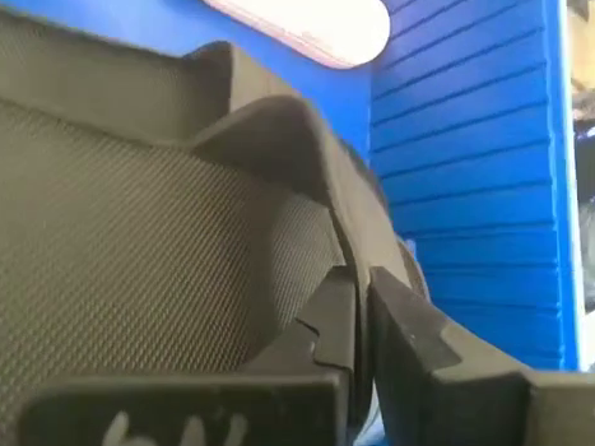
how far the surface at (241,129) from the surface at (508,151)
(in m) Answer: 0.296 m.
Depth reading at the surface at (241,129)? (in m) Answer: 0.148 m.
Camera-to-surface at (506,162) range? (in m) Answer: 0.357 m.
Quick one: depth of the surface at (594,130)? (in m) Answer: 2.295 m.
